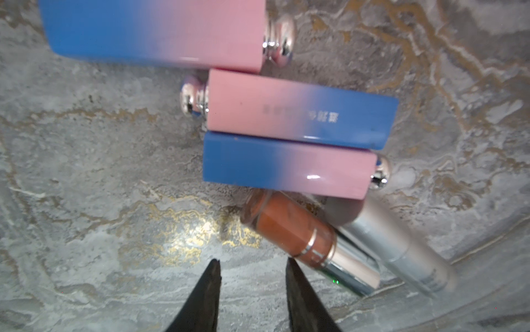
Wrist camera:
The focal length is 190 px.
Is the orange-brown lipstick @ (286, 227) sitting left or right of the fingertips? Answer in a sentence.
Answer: In the photo, the orange-brown lipstick @ (286, 227) is found to the right of the gripper.
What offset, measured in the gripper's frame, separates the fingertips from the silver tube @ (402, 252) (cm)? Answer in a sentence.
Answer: To bring the fingertips to the silver tube @ (402, 252), the gripper must move 6.9 cm right, 1.4 cm up and 0.2 cm back.
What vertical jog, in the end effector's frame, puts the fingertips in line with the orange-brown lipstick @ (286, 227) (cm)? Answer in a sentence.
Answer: In the wrist camera image, the vertical offset of the orange-brown lipstick @ (286, 227) from the gripper's pointing line is 2.7 cm up.
